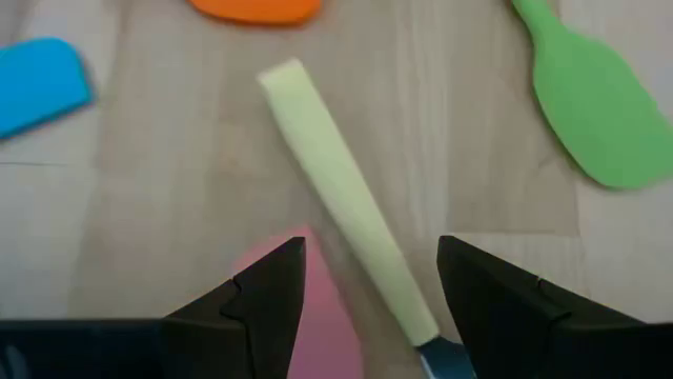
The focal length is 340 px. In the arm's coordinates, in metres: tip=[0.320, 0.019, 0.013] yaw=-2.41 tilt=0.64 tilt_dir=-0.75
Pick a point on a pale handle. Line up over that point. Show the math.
Pale handle: at (342, 200)
Where the gripper would land: (370, 252)
Error right in the picture ≈ -0.010 m
Error up in the picture ≈ 0.019 m
Picture right, in the arm's axes = (cos(yaw), sin(yaw)) = (cos(-2.41), sin(-2.41)) = (-0.744, -0.668)
Picture up, in the arm's axes = (-sin(yaw), cos(yaw)) = (0.668, -0.744)
Move = error right · picture right + error up · picture up = -0.010 · (-0.744, -0.668) + 0.019 · (0.668, -0.744) = (0.020, -0.007) m
Goal = tip + move = (0.320, 0.019) + (0.020, -0.007) = (0.340, 0.012) m
Length of the move = √(0.020² + (-0.007)²) = 0.021 m
Lined up to begin with (within 0.02 m)? 0.021 ≥ 0.02, so no
